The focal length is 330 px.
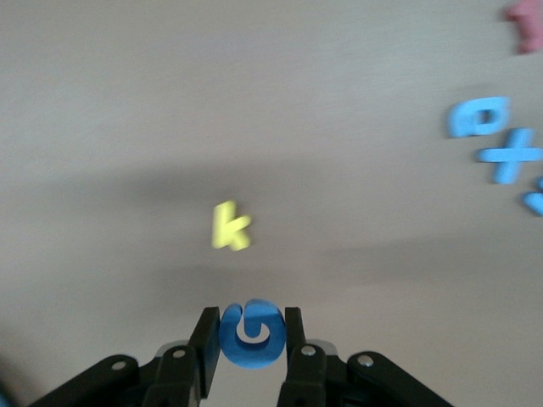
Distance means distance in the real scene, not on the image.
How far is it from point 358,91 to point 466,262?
0.150m

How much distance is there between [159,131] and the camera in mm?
234

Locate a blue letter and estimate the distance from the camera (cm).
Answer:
(251,333), 15.0 cm

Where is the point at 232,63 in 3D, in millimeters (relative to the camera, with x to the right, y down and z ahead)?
(-28, -96, 221)

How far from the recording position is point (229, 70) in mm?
222

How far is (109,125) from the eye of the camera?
0.770 ft

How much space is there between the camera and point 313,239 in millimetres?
247

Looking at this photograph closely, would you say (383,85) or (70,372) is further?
(70,372)

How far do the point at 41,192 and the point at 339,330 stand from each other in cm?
25.6

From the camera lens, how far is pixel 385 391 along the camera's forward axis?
0.094 meters

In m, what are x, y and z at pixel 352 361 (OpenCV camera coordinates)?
(0.026, 0.052, 0.109)

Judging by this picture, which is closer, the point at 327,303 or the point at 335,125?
the point at 335,125

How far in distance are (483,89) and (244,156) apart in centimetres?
16.7

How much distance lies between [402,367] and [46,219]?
309mm

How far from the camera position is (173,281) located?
10.25 inches

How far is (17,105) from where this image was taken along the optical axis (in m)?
0.235

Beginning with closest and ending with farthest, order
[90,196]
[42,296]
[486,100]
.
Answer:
[486,100] → [90,196] → [42,296]

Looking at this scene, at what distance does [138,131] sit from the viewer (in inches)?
9.24
